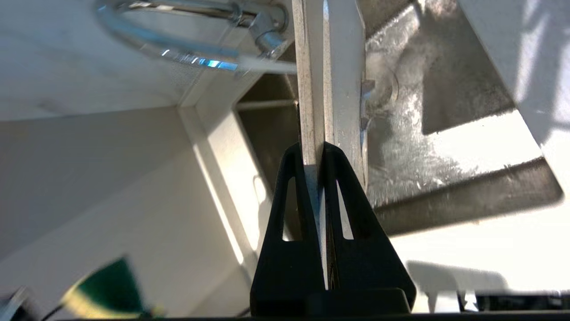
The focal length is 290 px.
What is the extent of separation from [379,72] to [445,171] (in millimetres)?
261

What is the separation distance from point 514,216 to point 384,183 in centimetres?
35.7

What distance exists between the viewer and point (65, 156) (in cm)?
66.0

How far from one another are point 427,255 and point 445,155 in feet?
0.799

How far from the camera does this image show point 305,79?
0.113 m

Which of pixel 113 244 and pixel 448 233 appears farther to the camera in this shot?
pixel 113 244

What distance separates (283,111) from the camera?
0.857m

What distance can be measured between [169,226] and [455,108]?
719 millimetres

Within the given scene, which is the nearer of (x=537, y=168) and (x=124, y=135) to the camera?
(x=537, y=168)

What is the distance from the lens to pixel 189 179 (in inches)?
32.94

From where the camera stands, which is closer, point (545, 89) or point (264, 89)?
point (545, 89)

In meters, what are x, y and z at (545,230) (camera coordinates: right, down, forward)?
(0.302, 0.079, 0.321)

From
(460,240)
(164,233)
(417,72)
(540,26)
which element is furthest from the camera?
(164,233)

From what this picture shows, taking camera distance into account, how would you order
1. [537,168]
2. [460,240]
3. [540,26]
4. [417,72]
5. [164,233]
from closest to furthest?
[540,26]
[460,240]
[537,168]
[417,72]
[164,233]

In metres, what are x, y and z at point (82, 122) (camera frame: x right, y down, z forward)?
(-0.508, -0.099, 0.711)

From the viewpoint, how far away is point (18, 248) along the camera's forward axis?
55.4cm

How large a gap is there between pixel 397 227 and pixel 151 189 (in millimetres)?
631

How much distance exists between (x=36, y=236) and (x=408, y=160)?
31.68 inches

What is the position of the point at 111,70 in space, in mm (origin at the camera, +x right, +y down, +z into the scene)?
(-372, -197, 611)

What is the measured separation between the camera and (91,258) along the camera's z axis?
24.28 inches

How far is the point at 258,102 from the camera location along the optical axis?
794mm

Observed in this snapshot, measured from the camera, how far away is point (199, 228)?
79.8 cm

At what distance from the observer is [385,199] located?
701mm
